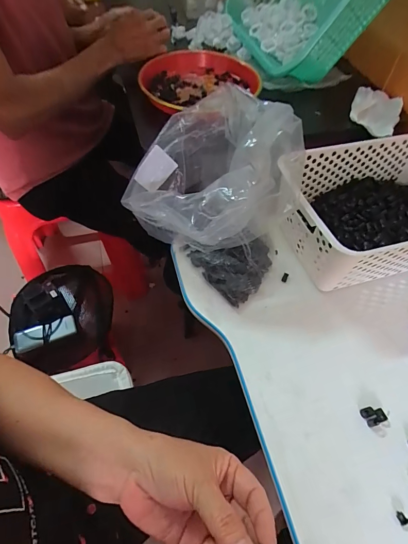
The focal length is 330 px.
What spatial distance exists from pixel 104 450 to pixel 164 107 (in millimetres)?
573

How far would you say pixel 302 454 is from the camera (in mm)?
367

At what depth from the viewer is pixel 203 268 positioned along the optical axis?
49.7 centimetres

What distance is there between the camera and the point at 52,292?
2.492 feet

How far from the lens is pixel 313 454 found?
0.368 meters

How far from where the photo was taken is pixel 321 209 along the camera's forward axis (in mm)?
582

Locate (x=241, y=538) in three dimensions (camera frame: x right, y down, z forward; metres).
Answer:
(0.024, 0.171, 0.209)

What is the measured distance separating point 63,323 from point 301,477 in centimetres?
57.4

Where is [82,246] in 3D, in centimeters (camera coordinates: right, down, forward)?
(-49.8, -10.4, 132.9)

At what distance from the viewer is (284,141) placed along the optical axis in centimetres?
43.0

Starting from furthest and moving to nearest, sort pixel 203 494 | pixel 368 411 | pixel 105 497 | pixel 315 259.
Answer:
pixel 315 259
pixel 368 411
pixel 105 497
pixel 203 494

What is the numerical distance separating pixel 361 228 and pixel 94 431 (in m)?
0.499

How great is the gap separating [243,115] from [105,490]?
1.524 ft

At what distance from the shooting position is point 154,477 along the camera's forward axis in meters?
0.235

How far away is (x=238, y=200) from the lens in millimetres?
395

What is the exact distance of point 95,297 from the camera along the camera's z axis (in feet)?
2.776

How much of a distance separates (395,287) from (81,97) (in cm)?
77.6

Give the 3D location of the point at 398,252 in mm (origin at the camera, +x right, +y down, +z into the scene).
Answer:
(262, -27, 437)

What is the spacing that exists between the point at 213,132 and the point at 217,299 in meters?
0.269

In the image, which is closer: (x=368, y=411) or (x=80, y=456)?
(x=80, y=456)

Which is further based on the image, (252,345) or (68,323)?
(68,323)

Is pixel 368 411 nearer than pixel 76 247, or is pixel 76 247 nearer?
pixel 368 411

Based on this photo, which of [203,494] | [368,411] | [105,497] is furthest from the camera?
[368,411]
